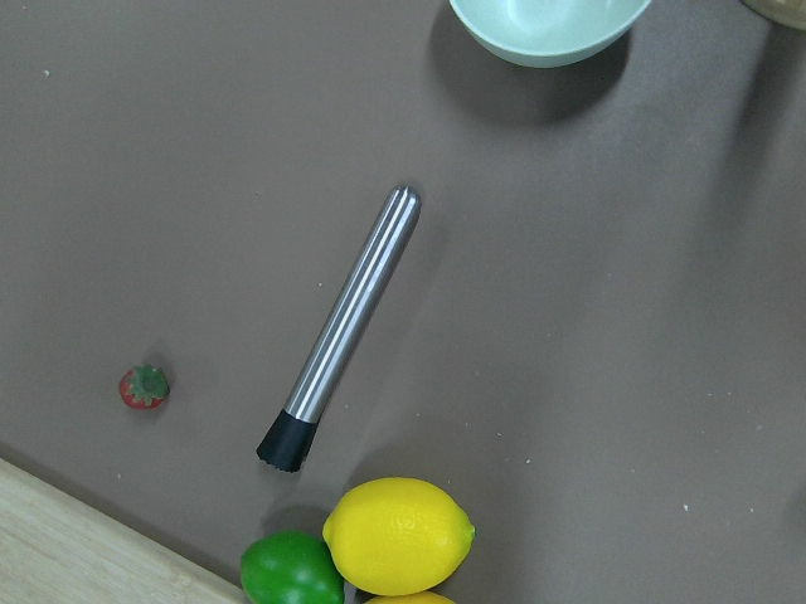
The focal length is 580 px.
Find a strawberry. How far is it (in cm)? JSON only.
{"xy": [144, 384], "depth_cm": 41.1}
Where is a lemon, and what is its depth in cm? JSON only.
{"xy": [396, 534], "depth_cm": 33.4}
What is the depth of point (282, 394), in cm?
41.4
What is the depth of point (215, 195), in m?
0.438
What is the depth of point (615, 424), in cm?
36.8
